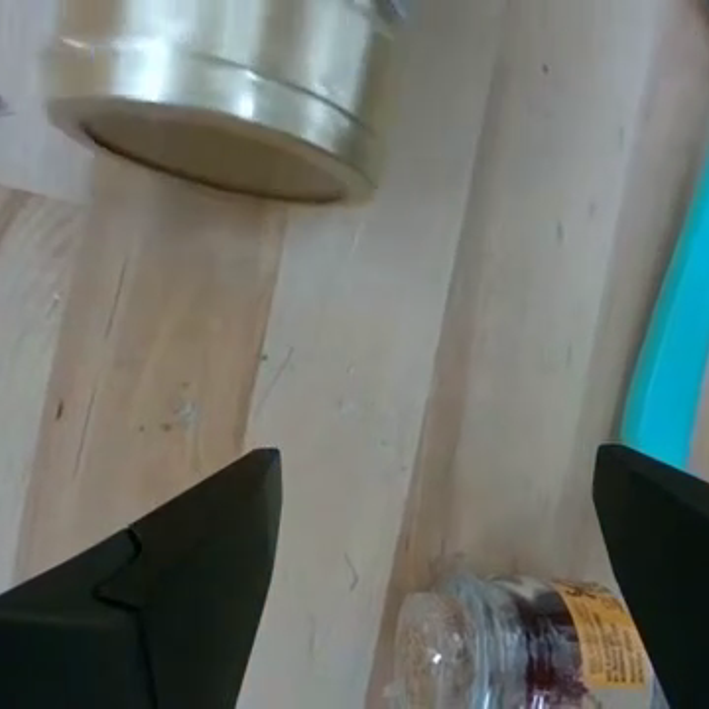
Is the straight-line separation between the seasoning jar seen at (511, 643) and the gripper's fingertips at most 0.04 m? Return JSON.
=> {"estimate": false}
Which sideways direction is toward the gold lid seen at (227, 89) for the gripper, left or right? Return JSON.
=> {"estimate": "left"}
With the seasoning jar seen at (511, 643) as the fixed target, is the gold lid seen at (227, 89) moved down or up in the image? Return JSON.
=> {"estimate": "down"}
